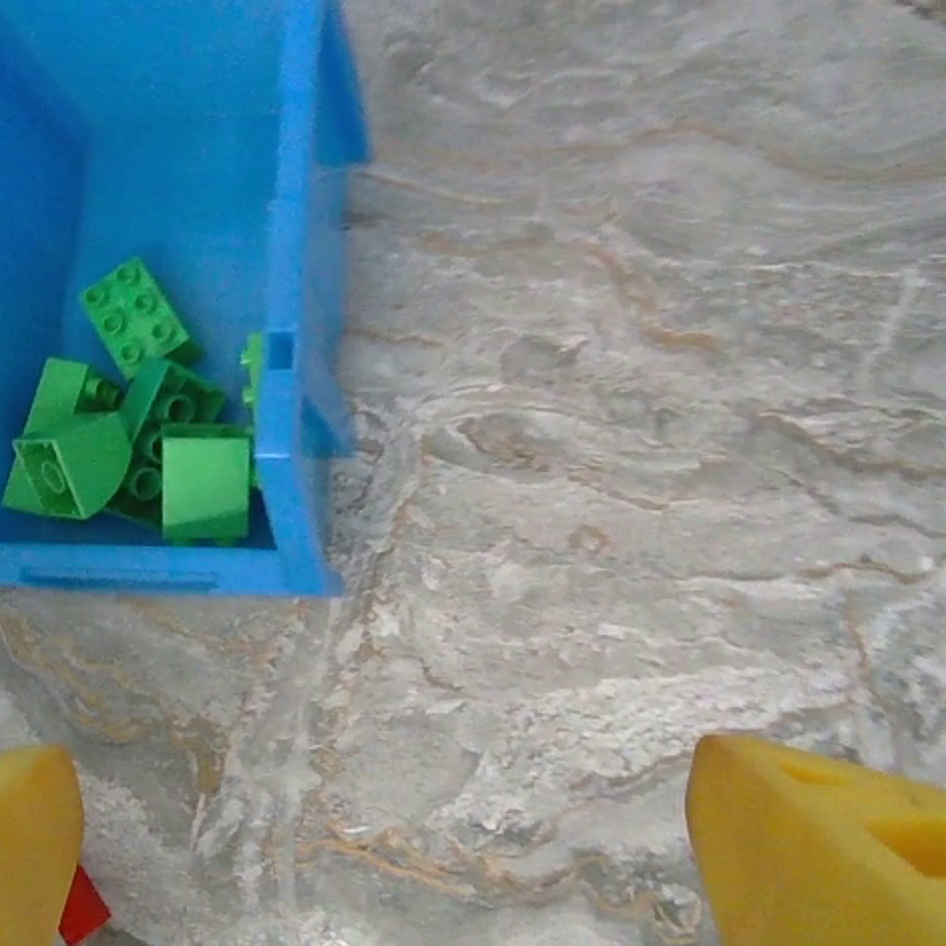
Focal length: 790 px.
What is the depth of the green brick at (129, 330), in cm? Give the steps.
True size ≈ 3.1 cm
Opposite edges: (106, 345), (169, 305)
Size in pixels = √((169 − 106)² + (345 − 305)²) = 75 px
Depth = focal length × true size ÷ size in pixels = 790 × 3.1 ÷ 75 = 32.7 cm
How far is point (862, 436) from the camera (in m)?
0.30
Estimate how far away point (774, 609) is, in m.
0.30
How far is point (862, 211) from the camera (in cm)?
31.9
